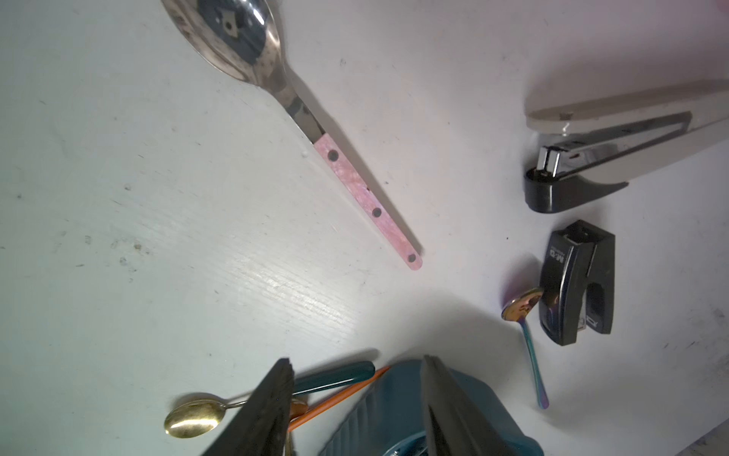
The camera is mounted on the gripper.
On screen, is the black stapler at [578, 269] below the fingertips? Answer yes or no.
no

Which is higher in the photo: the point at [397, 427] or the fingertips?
the fingertips

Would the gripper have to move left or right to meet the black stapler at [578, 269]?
right

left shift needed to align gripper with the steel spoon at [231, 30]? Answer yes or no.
yes

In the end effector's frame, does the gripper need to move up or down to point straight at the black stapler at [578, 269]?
down

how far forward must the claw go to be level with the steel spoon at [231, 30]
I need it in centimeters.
8.9

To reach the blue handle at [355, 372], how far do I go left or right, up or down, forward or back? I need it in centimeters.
0.5 left, 12.2 down, 8.3 forward

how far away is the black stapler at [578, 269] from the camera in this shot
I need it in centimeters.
19.6

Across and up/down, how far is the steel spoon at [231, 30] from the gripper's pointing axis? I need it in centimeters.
6.4 left, 11.1 up

